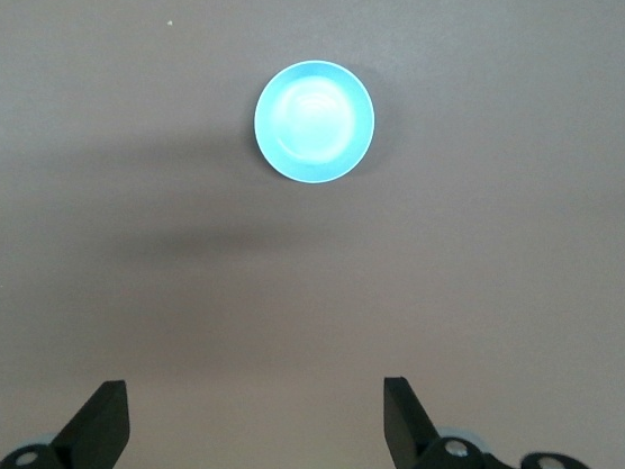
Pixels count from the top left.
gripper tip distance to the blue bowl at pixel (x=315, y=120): 36.0 cm.
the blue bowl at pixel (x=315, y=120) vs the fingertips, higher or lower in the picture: Higher.
